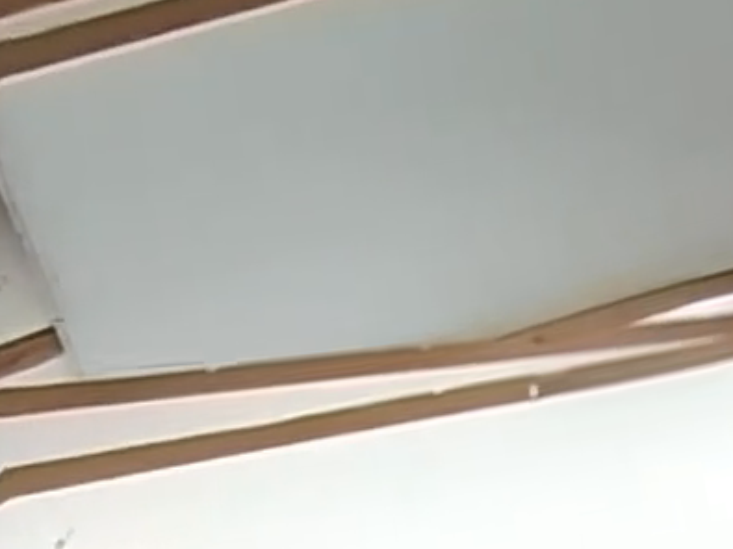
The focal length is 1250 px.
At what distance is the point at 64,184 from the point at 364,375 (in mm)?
110

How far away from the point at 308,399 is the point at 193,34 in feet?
0.394

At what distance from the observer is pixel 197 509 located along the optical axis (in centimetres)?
39.1

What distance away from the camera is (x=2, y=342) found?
399mm

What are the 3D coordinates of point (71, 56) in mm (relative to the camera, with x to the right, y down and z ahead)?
(-85, -63, 379)

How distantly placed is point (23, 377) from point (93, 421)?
2.6 centimetres

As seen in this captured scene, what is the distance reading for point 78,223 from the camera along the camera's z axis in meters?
0.392

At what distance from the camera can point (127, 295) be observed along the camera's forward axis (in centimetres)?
40.0

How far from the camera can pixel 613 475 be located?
38.0 centimetres

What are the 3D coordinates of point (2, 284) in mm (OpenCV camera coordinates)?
(-111, 4, 395)

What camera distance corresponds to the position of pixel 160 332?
1.326 feet

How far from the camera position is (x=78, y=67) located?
0.379m

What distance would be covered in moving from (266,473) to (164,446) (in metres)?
0.038

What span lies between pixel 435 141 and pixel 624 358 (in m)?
0.095

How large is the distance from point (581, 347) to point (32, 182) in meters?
0.181

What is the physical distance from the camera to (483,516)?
0.376m

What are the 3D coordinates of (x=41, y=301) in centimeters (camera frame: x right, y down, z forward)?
(-10.0, 0.9, 39.7)

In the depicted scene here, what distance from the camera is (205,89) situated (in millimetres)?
386
